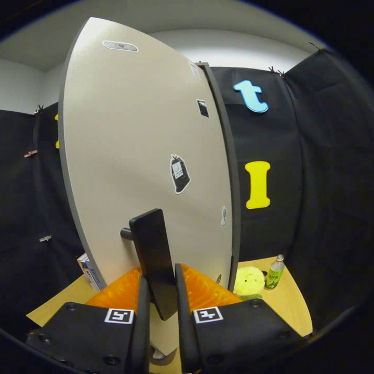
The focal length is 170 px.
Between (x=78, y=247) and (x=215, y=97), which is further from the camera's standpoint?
(x=78, y=247)

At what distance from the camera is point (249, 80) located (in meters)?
0.814

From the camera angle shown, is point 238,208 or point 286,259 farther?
point 286,259

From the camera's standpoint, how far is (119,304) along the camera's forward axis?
71mm

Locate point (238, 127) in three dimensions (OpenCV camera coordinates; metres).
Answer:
(0.294, -0.379, 0.873)

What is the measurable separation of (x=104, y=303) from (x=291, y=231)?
1.229m

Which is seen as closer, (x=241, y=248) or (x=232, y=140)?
(x=232, y=140)

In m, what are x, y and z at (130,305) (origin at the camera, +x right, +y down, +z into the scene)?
(-0.030, 0.079, 0.072)

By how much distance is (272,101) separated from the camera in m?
0.835

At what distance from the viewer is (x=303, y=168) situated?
89.2 centimetres

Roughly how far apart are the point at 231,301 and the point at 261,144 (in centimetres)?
97.4

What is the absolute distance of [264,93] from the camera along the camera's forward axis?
0.827 metres

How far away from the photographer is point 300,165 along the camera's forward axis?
90.3cm

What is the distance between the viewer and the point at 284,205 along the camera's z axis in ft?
3.121

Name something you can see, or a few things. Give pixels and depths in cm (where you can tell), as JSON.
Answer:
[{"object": "yellow plush toy", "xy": [249, 282], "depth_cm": 52.7}, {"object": "small green bottle", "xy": [274, 272], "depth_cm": 53.0}, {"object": "box", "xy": [89, 270], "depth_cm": 56.4}, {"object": "white ceiling", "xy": [46, 42]}]

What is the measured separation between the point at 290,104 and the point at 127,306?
1.256 metres

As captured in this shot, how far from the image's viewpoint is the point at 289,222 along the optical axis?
0.970 m

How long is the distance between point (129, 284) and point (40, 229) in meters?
1.110
